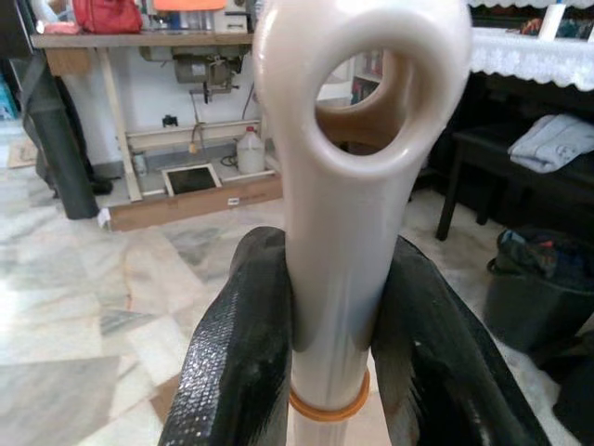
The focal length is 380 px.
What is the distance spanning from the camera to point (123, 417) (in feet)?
2.845

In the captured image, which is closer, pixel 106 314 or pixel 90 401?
pixel 90 401

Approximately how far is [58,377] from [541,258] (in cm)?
125.9

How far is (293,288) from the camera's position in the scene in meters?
0.076

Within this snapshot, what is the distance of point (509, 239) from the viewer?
3.428 ft

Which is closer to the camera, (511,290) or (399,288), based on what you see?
(399,288)

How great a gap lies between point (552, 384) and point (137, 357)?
107.3cm

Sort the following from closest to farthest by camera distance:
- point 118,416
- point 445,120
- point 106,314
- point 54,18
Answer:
point 445,120 < point 118,416 < point 106,314 < point 54,18

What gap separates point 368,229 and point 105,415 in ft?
3.387

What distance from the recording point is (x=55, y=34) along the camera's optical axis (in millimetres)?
1204

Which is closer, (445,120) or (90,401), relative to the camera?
(445,120)

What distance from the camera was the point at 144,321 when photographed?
110.7cm

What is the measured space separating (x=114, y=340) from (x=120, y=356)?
0.199 ft

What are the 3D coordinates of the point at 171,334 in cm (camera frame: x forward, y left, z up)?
(106.9, 36.5, -31.9)

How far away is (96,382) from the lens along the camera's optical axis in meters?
0.937

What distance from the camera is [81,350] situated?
1.014 metres

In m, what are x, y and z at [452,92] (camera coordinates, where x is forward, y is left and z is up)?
(0.060, -0.024, 0.020)

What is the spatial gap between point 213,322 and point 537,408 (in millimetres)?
1104

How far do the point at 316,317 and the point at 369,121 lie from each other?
0.039 metres

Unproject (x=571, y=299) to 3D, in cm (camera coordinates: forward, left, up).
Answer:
(88.5, -63.9, -18.4)

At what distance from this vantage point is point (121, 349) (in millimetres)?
1020

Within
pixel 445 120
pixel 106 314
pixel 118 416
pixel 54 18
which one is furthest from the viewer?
pixel 54 18

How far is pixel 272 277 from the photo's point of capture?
72 mm
